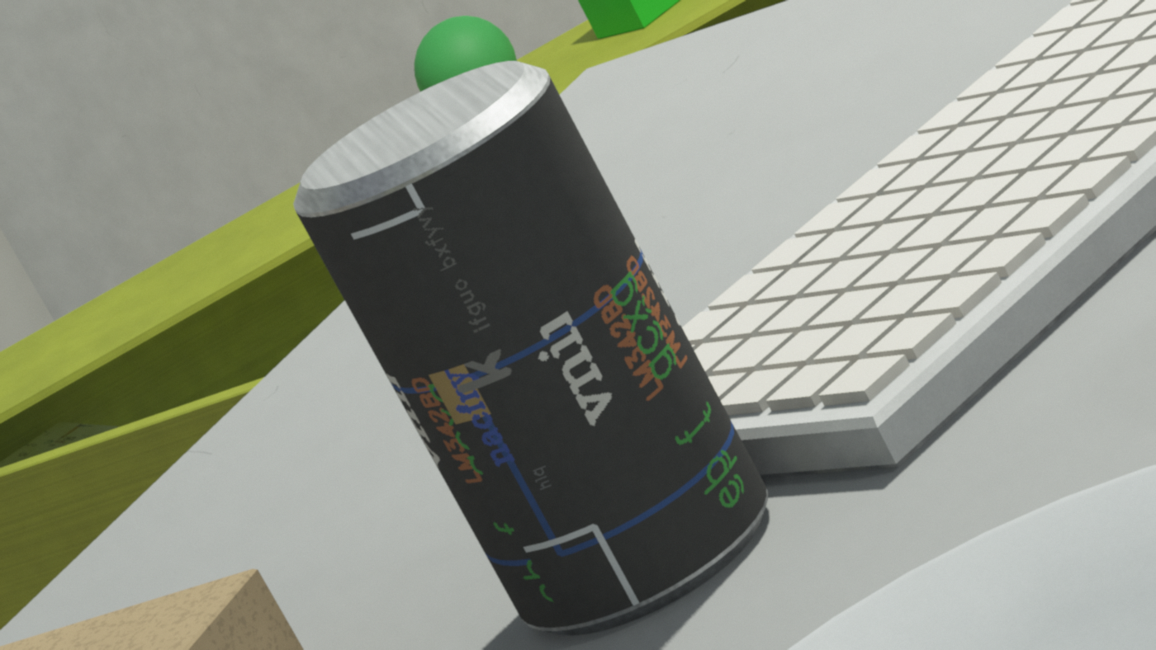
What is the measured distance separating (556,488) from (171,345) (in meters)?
1.669

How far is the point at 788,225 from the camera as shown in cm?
108.4

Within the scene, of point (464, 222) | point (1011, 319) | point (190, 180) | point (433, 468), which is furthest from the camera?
point (190, 180)

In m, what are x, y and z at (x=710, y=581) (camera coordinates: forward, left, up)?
(0.858, -0.031, -0.059)

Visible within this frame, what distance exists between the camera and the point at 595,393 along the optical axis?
0.840m

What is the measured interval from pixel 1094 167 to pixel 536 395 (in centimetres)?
18.2

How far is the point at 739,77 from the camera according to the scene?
1.269m

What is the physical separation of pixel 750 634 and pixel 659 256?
314 millimetres

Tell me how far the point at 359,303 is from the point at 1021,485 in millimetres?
155

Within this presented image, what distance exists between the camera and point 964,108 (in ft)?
3.419

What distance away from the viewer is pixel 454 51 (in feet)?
7.779

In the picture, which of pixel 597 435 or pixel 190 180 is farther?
pixel 190 180

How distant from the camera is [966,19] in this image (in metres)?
1.195

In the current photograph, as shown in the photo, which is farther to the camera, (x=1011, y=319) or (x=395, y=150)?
(x=1011, y=319)

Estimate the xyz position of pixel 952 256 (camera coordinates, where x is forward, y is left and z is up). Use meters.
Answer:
(0.929, -0.094, 0.017)

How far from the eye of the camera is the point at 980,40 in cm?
116.5

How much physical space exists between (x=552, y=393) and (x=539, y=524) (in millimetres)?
33

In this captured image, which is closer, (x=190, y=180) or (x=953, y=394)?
(x=953, y=394)

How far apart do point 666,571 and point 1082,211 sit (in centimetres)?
15.2

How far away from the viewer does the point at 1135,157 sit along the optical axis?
0.938 metres

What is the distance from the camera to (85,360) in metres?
2.332

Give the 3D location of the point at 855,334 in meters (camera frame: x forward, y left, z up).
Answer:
(0.912, -0.068, -0.002)

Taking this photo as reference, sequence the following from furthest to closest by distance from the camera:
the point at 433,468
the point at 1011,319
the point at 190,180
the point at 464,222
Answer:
the point at 190,180 > the point at 433,468 > the point at 1011,319 > the point at 464,222
